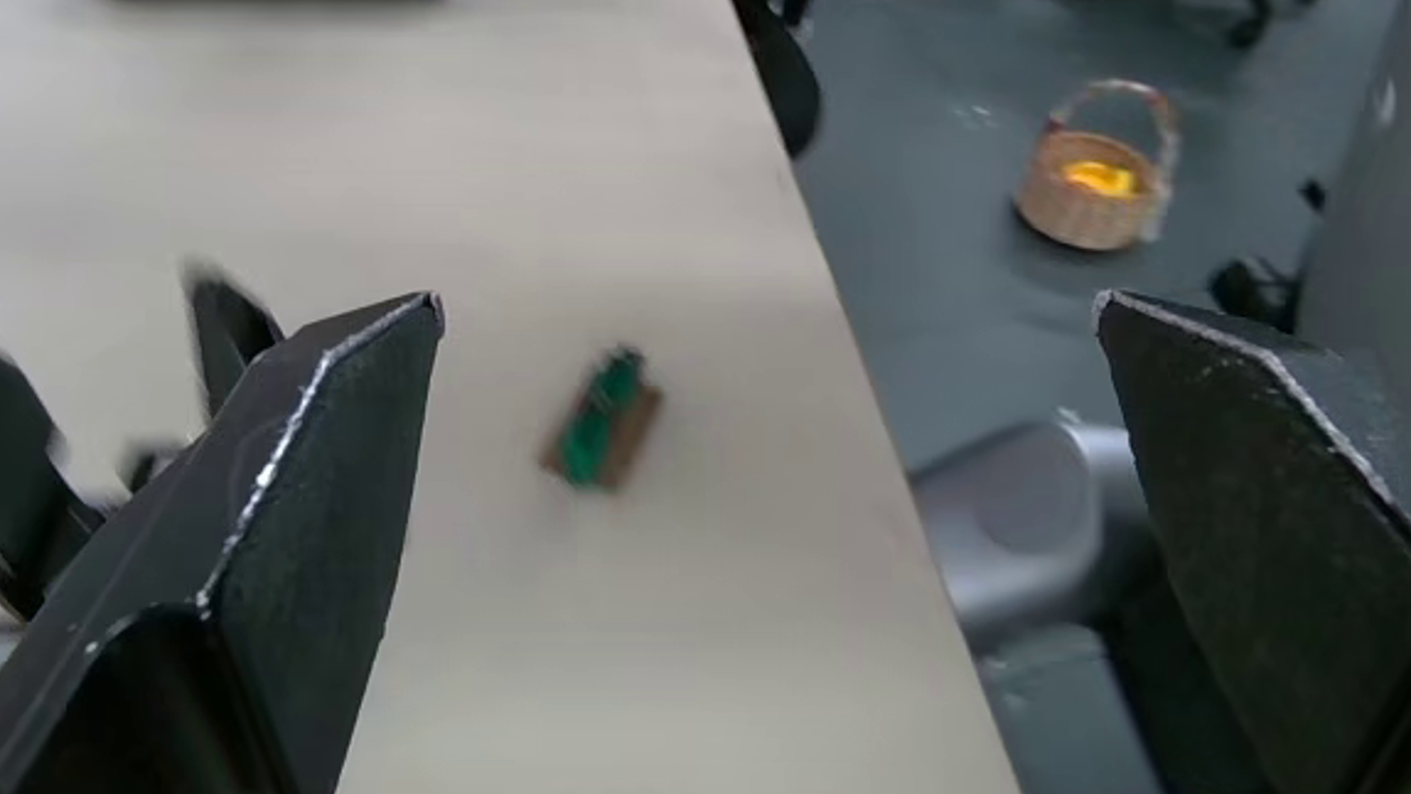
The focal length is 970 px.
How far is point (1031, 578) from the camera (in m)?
0.421
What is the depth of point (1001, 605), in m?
0.423
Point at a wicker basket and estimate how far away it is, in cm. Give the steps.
Position in the image: (1080, 217)
Endpoints: (1040, 142), (1170, 186)
Apparent span = sqrt((1170 - 1040)^2 + (186 - 142)^2) = 137 px
Physical span ≈ 18.7 cm
Depth = focal length * physical span / apparent span = 970 * 18.7 / 137 = 132.4 cm
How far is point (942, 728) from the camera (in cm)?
24.5
